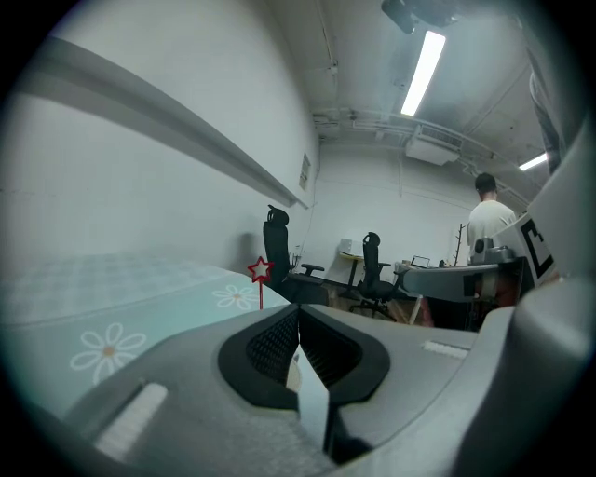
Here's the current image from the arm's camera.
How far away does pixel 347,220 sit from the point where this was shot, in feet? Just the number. 8.8
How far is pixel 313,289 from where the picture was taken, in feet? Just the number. 4.4
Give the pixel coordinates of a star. 260,270
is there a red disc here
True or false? False.
